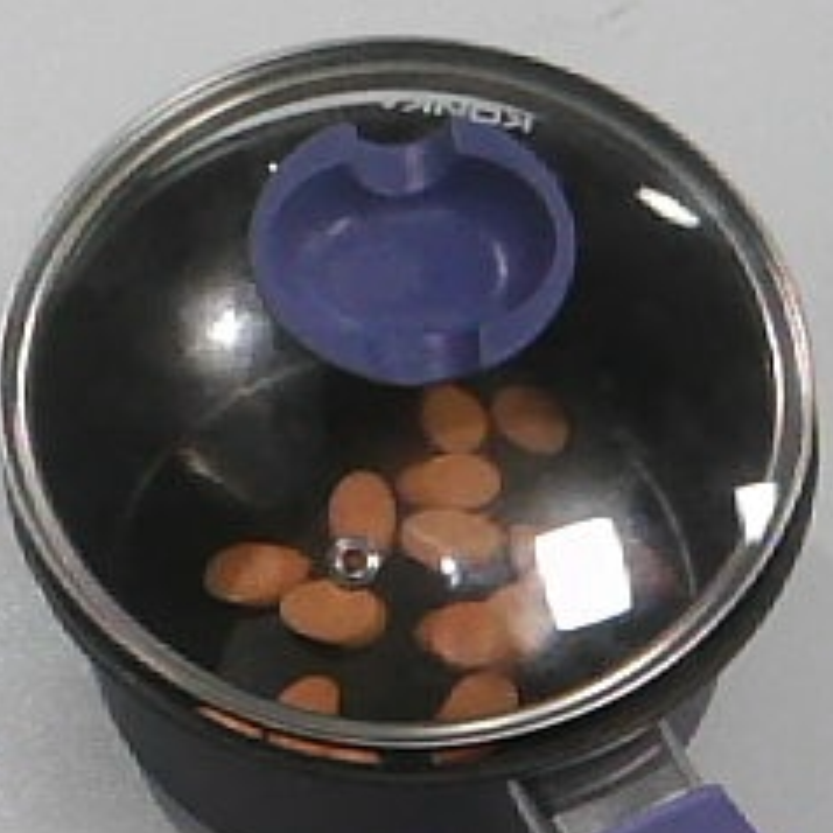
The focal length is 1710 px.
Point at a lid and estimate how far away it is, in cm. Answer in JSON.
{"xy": [411, 365], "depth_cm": 31.0}
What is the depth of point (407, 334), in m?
0.313
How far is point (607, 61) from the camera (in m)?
0.535
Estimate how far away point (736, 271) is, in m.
0.373
